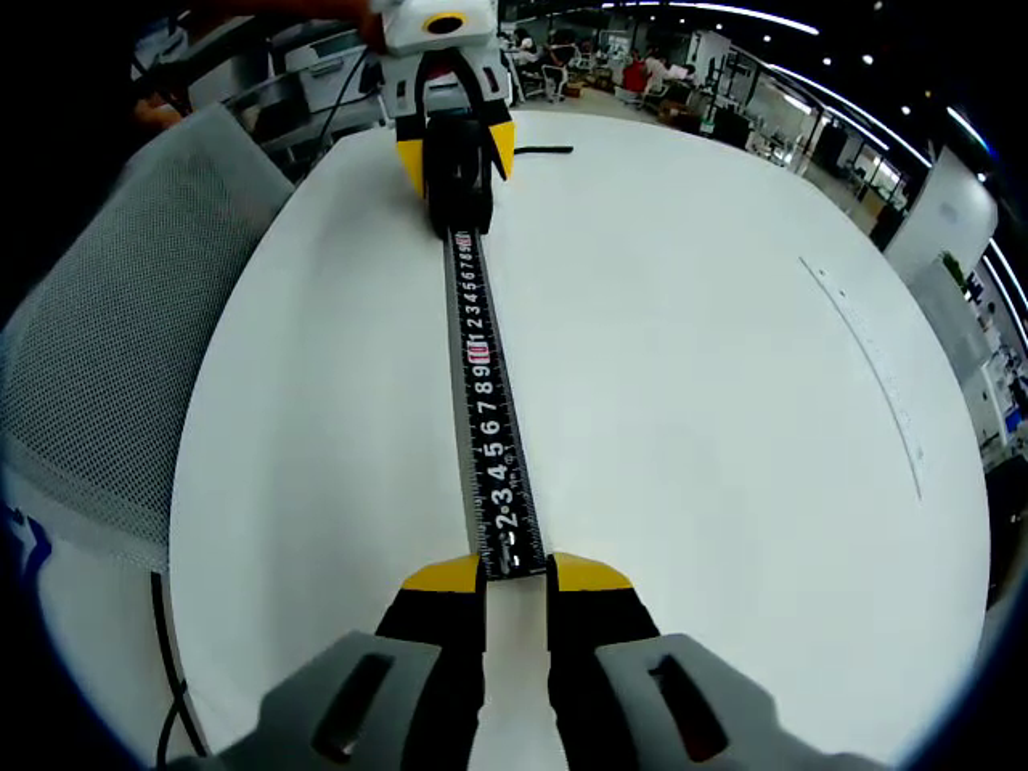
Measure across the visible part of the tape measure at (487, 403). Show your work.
Actual span ~ 2.5 cm
Edges: (456, 410), (511, 398)
Span in pixels = sqrt((511 - 456)**2 + (410 - 398)**2) = 56 px
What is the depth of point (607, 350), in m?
0.18
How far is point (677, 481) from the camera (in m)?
0.14
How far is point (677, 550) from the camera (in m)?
0.13
